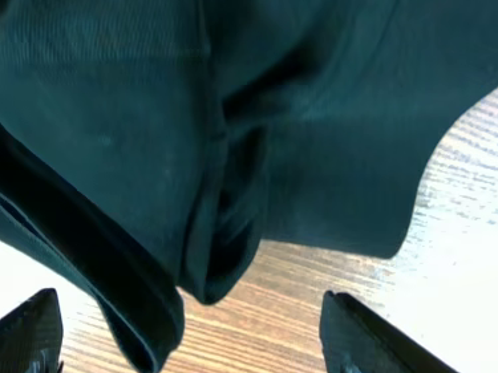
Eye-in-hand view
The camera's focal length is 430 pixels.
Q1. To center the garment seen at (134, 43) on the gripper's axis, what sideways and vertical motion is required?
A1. Left by 1.6 cm; up by 5.2 cm.

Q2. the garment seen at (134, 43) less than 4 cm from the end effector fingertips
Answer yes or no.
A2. No.

